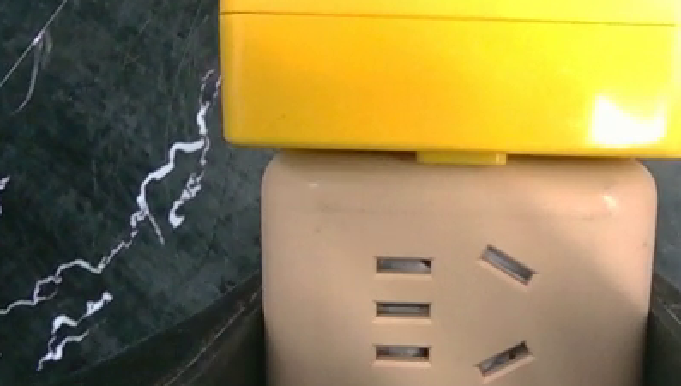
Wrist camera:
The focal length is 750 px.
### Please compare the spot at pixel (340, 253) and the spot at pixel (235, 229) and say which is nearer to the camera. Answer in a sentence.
Out of the spot at pixel (340, 253) and the spot at pixel (235, 229), closest to the camera is the spot at pixel (340, 253).

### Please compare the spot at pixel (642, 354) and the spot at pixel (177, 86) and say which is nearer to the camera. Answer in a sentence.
Out of the spot at pixel (642, 354) and the spot at pixel (177, 86), closest to the camera is the spot at pixel (642, 354).

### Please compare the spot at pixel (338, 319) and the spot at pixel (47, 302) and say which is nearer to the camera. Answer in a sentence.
Out of the spot at pixel (338, 319) and the spot at pixel (47, 302), closest to the camera is the spot at pixel (338, 319).

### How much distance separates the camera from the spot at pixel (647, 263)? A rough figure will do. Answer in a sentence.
The camera sees the spot at pixel (647, 263) at a depth of 10 cm.

